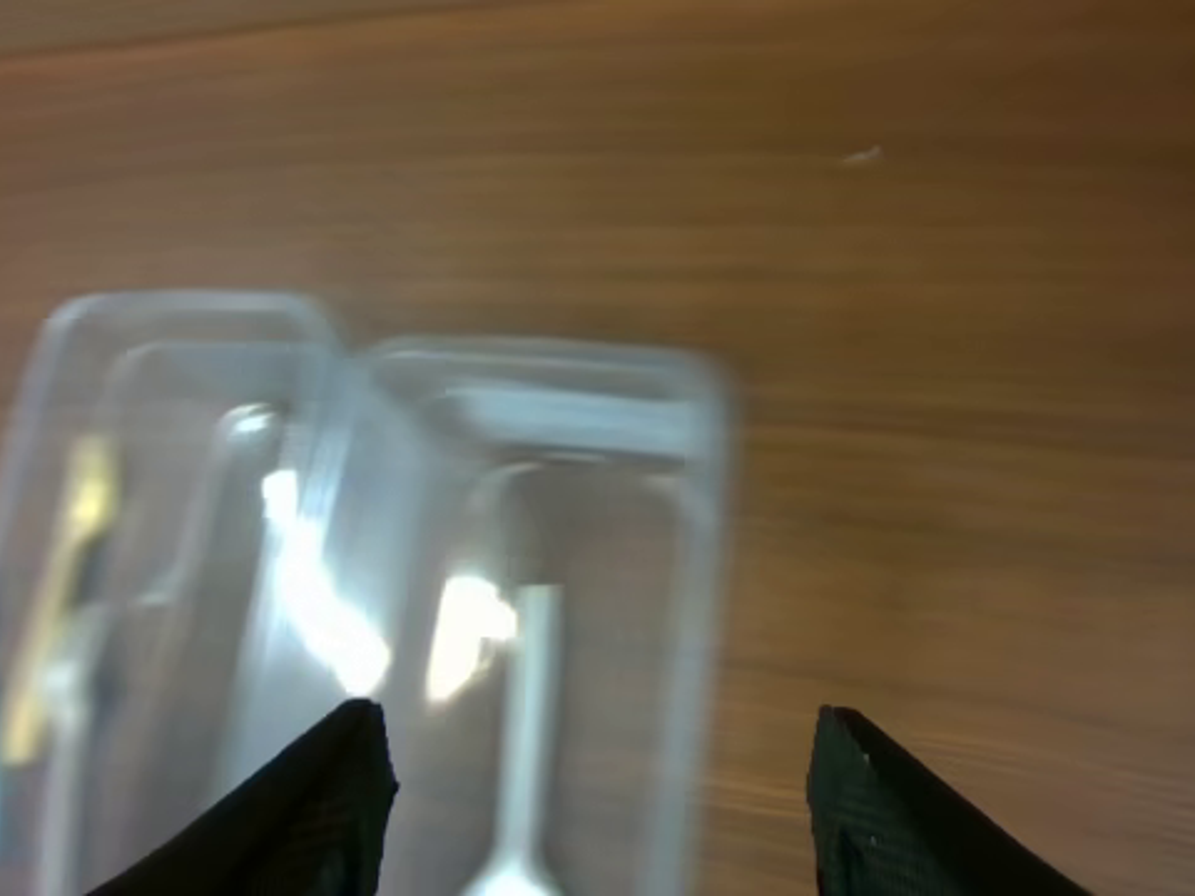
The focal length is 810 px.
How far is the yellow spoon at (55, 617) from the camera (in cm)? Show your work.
Physical span ~ 16.0 cm
Edge pixels: (16, 764), (104, 438)
Span in the image = sqrt((104 - 16)**2 + (764 - 438)**2) = 338 px
Distance = focal length * physical span / span in the image = 810 * 16.0 / 338 = 38.3 cm
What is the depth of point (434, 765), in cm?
33.0
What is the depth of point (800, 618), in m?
0.314
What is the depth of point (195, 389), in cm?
41.2
